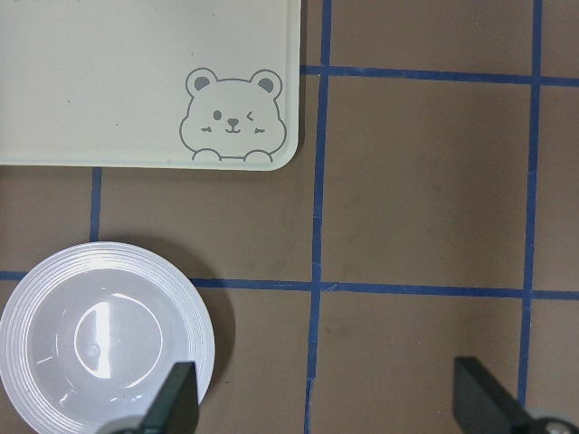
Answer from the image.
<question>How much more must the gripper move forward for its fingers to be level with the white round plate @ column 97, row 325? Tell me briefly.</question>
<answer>Estimated 29.0 cm.</answer>
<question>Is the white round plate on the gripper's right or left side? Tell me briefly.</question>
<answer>Left.</answer>
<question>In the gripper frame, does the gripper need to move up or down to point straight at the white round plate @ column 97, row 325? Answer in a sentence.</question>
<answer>It's down.</answer>
